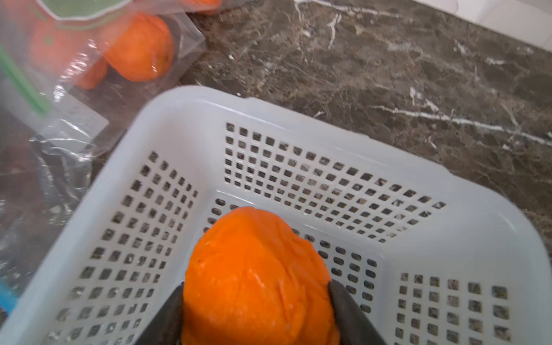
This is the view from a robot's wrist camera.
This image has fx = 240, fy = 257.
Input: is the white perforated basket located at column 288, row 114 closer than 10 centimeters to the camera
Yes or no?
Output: no
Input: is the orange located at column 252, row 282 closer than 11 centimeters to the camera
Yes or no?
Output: yes
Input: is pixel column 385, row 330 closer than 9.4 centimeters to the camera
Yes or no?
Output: no
